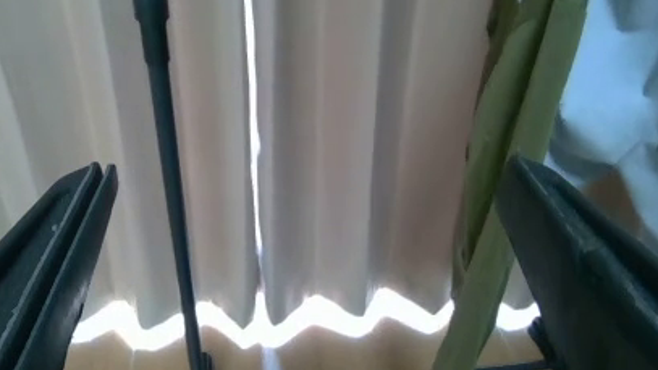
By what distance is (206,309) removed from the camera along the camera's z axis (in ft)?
3.869

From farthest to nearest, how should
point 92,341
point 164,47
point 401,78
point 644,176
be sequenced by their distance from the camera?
1. point 92,341
2. point 401,78
3. point 644,176
4. point 164,47

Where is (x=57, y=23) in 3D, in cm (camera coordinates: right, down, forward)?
(-41.6, -24.9, 76.9)

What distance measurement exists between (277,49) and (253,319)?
2.069 feet

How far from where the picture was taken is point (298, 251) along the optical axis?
3.554 feet

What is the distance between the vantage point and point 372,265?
3.791 feet

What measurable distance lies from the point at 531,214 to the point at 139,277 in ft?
3.332

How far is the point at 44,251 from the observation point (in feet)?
0.396

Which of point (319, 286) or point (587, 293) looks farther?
point (319, 286)

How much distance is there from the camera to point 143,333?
1140 mm

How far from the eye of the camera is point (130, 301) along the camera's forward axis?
1.115m

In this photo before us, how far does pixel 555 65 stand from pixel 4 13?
732mm

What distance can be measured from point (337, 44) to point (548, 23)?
1.123 ft

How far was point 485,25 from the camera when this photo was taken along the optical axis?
2.818 ft

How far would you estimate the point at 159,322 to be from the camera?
114.3 centimetres

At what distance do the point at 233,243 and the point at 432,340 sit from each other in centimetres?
49.7

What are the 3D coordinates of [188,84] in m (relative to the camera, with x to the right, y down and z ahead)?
(-0.238, -0.170, 0.872)

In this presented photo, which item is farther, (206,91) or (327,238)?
(327,238)

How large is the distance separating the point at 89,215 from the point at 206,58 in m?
0.728

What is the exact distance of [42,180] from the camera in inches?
34.79

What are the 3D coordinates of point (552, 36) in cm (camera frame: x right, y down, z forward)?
(23.4, -15.8, 59.5)

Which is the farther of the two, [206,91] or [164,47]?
[206,91]

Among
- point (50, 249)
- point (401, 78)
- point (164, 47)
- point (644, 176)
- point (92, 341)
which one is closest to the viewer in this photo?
point (50, 249)
